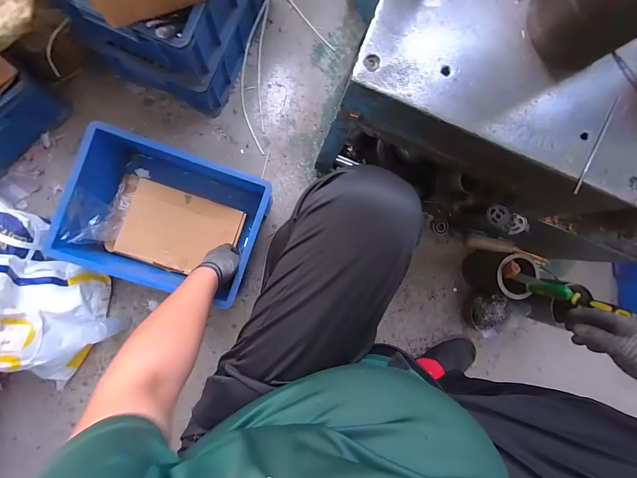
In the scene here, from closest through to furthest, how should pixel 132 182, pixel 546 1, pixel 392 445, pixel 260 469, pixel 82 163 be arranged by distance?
pixel 260 469 → pixel 392 445 → pixel 546 1 → pixel 82 163 → pixel 132 182

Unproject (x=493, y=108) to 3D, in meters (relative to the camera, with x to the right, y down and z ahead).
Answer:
(0.244, -0.182, 0.415)

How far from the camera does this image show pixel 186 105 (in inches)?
30.46

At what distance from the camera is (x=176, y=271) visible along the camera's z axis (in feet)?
2.435

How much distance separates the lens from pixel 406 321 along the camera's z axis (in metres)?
0.840

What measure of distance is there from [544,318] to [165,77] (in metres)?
1.065

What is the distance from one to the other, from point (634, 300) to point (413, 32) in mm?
1052

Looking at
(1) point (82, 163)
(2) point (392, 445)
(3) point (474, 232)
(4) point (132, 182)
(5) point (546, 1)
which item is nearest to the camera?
(2) point (392, 445)

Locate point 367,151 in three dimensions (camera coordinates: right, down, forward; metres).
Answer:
(0.128, -0.232, 0.782)

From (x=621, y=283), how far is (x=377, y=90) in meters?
1.024

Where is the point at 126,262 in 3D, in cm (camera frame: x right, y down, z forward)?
(-45.2, 5.5, 69.9)

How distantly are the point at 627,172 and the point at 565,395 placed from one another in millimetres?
351

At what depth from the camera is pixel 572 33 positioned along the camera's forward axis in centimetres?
37.0

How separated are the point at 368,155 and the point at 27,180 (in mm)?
857

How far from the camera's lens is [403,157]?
2.360 ft

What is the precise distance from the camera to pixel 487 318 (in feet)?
2.648

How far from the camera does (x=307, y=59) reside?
0.818 meters

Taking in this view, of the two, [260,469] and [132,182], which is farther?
[132,182]

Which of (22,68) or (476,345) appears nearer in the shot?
(22,68)

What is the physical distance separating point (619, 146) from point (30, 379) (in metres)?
1.253

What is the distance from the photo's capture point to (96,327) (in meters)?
0.641

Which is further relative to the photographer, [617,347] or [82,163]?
[82,163]

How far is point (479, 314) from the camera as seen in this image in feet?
2.669
